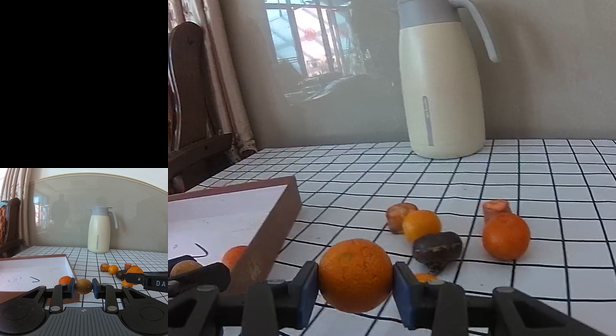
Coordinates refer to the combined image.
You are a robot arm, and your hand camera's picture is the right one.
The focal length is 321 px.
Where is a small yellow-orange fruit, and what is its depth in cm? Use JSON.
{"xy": [422, 225], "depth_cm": 28.7}
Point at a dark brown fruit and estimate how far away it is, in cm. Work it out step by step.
Pixel: (437, 248)
Endpoints: (420, 262), (456, 234)
Span in the image = sqrt((456 - 420)^2 + (262 - 234)^2) = 46 px
True span ≈ 3.8 cm
Depth = focal length * true span / span in the image = 321 * 3.8 / 46 = 26.5 cm
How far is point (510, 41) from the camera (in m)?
0.48
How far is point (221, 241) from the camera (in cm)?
37.7
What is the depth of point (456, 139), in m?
0.47
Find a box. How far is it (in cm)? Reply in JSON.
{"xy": [261, 240], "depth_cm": 29.3}
